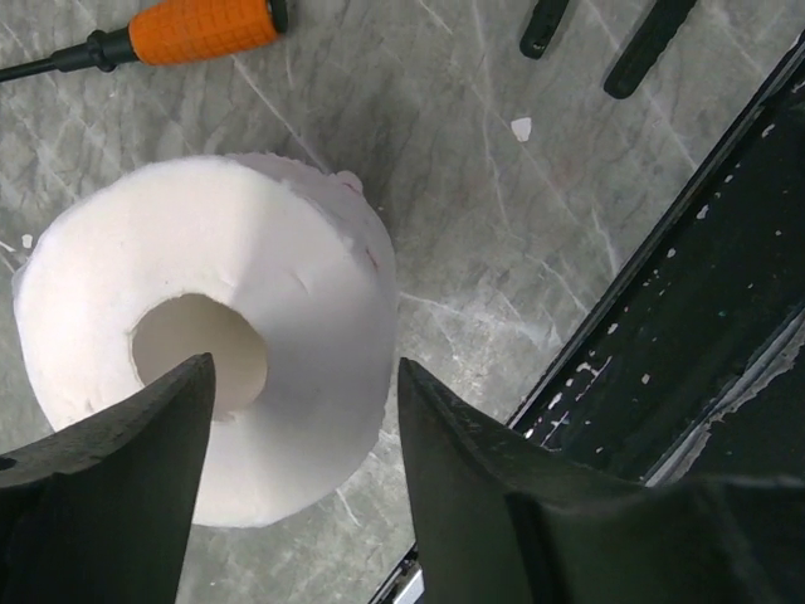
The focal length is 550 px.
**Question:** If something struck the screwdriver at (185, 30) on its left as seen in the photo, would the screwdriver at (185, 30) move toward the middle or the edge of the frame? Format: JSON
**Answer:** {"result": "the middle"}

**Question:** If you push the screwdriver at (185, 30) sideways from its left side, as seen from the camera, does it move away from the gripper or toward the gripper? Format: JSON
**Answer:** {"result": "toward the gripper"}

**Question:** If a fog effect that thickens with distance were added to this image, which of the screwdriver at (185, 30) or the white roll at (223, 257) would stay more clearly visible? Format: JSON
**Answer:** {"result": "the white roll"}

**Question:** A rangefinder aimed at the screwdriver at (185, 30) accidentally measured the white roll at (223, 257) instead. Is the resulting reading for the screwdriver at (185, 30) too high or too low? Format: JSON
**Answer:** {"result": "too low"}

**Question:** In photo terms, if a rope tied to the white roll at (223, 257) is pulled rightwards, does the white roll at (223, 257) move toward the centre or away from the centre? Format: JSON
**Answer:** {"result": "toward the centre"}

